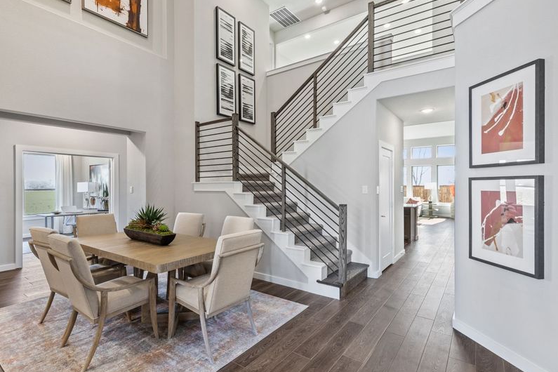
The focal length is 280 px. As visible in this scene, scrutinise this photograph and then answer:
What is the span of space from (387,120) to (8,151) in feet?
20.9

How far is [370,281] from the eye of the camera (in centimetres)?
420

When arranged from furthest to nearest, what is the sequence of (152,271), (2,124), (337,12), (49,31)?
(337,12) > (2,124) > (49,31) > (152,271)

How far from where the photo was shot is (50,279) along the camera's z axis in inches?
104

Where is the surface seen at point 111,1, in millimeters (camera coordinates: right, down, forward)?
(-2549, -2808, 4261)

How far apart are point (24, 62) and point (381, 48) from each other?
5631 millimetres

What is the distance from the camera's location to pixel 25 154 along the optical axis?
7076 mm

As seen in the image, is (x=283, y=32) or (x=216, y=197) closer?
(x=216, y=197)

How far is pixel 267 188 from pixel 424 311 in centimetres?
298

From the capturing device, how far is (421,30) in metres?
7.25

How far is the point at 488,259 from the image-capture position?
2.46 metres

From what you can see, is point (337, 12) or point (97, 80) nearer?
point (97, 80)

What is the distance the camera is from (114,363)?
2.18 m

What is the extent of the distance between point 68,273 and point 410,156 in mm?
13180

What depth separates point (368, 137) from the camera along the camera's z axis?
4319 millimetres

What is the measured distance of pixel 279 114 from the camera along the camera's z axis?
231 inches

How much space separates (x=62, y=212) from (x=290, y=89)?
6.56m

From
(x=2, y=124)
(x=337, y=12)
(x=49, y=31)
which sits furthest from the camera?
(x=337, y=12)

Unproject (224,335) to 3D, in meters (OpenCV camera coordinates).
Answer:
(-0.51, 1.38, 2.63)

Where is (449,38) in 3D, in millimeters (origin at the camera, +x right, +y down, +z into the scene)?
(3513, -3039, 5985)

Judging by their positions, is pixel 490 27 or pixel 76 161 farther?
pixel 76 161

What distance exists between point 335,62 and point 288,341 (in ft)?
15.9

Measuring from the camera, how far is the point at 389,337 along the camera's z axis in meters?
2.66
